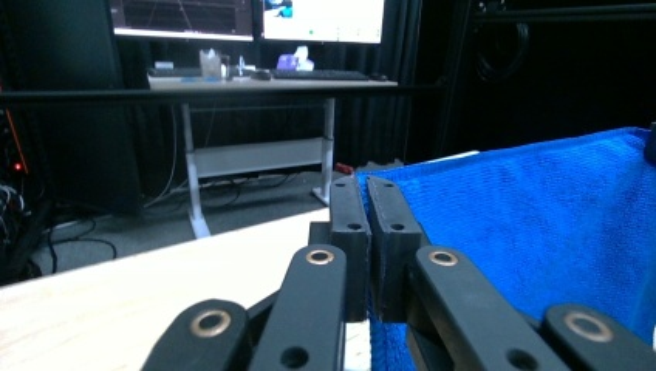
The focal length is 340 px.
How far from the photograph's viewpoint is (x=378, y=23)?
1.681 meters

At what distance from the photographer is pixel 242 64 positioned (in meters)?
1.460

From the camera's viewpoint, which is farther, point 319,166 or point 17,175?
point 319,166

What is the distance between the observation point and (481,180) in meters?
0.174

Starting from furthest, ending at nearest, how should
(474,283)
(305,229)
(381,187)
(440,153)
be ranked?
(440,153) > (305,229) > (381,187) > (474,283)

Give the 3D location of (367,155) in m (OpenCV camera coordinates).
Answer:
(0.305, -0.240, 2.632)

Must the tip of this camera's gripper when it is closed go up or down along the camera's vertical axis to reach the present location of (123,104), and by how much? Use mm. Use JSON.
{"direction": "up", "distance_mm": 229}

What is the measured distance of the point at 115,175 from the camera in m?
1.412

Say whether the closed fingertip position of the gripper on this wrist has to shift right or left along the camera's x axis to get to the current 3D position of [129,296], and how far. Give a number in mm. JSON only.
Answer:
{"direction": "left", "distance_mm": 237}

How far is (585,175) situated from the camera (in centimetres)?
19.9

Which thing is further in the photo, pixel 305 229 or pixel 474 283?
pixel 305 229

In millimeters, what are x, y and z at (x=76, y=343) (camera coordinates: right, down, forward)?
(-242, 152, 321)

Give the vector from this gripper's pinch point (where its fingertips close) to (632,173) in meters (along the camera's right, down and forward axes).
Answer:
(0.182, -0.015, 0.097)

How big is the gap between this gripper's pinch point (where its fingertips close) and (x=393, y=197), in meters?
0.020

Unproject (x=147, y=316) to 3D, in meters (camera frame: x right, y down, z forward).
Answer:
(-0.193, 0.139, 0.356)

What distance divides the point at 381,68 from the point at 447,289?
247.6 centimetres

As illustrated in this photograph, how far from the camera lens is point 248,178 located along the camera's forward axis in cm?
224.1

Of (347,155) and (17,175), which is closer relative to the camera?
(17,175)

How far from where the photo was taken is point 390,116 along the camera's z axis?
259.8 cm

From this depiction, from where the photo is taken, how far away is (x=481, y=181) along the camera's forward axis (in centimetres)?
17.4

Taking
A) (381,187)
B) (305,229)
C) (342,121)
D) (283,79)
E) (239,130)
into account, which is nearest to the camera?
(381,187)

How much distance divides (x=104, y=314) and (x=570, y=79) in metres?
1.424

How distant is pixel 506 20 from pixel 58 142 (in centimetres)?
193.5

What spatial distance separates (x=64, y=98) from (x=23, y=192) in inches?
39.47

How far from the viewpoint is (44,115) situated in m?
1.471

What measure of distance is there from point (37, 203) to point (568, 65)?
2.266 metres

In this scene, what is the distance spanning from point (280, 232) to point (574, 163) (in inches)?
15.72
